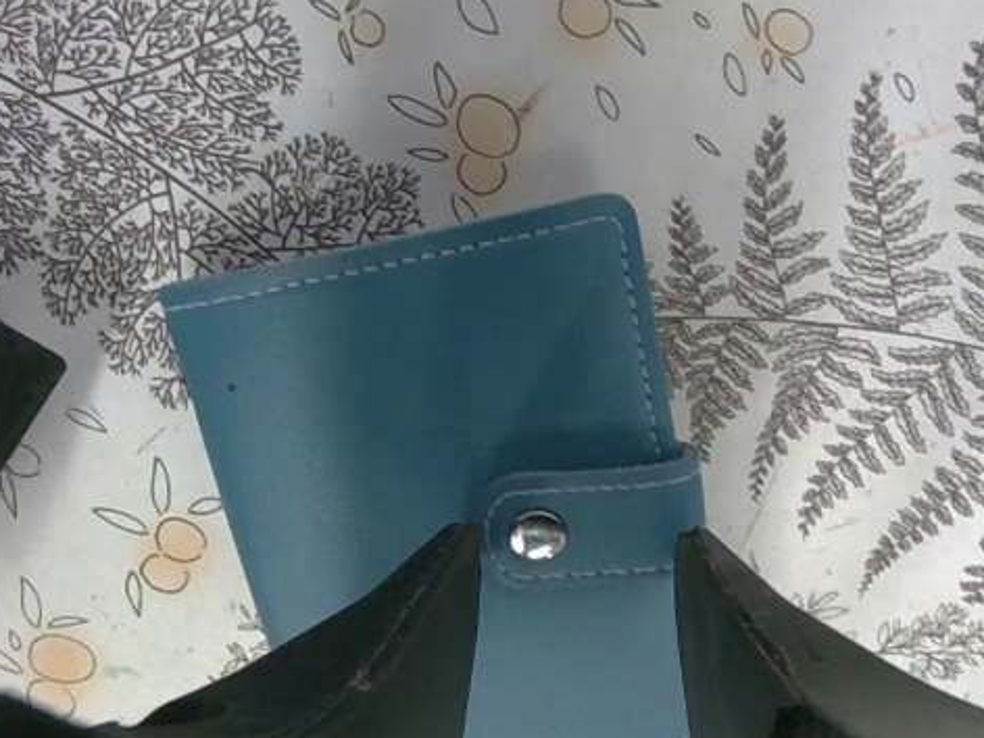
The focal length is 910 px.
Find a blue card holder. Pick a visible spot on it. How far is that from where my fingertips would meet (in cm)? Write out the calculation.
Where the fingertips would meet: pixel (574, 547), depth ≈ 14.9 cm
Blue card holder: pixel (426, 367), depth ≈ 14.4 cm
Ahead = object depth - fingertip depth = 14.4 - 14.9 = -0.5 cm
Right of the fingertips ≈ -2.4 cm
Down from the fingertips ≈ -2.9 cm
Total distance = sqrt(ahead^2 + right^2 + down^2) = sqrt((-0.5)^2 + (-2.4)^2 + (-2.9)^2) = 3.8 cm
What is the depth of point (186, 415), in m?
0.163
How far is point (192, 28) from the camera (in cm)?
14.4
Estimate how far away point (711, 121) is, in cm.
15.2
